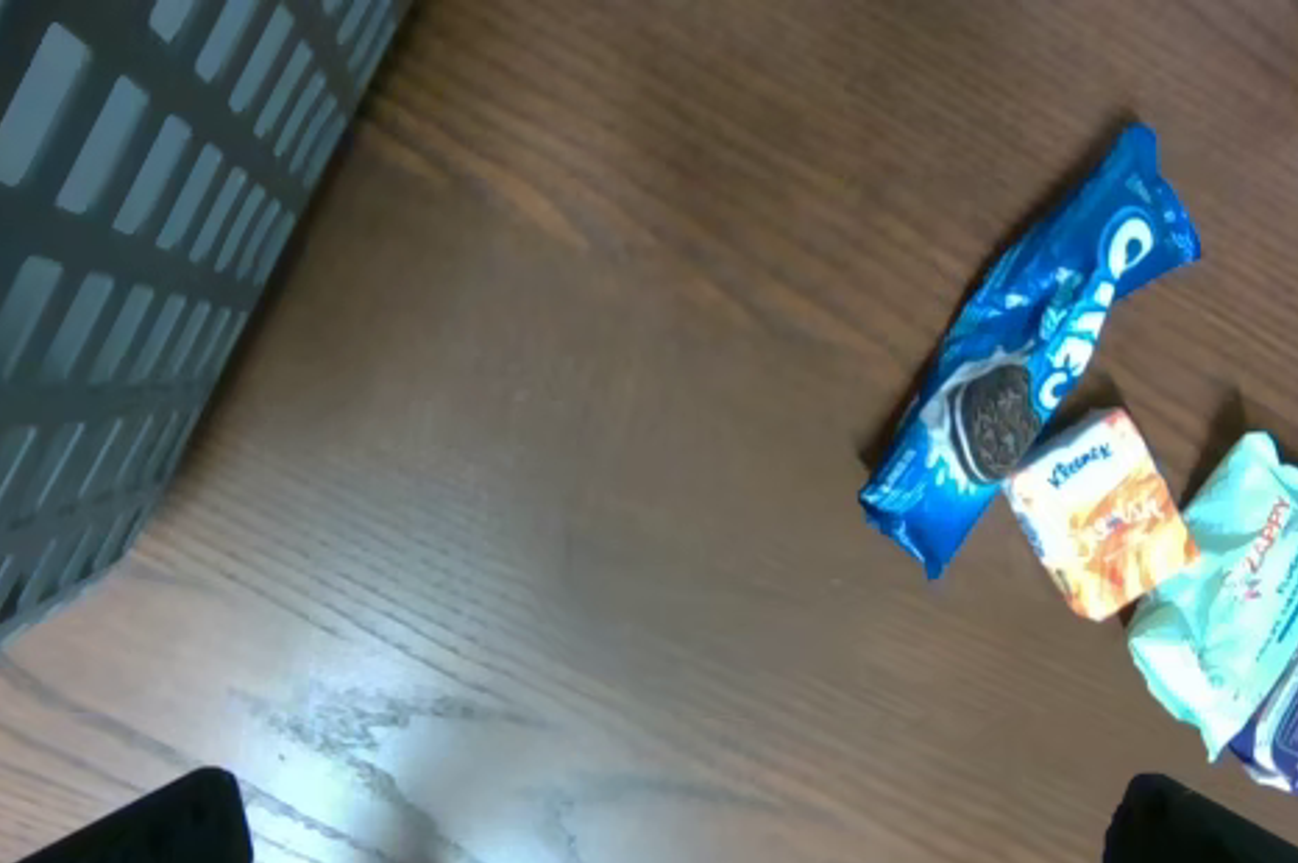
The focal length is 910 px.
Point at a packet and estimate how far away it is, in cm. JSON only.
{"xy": [1115, 238], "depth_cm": 34.1}
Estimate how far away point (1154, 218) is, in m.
0.345
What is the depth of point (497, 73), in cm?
34.6
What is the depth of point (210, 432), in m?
0.347
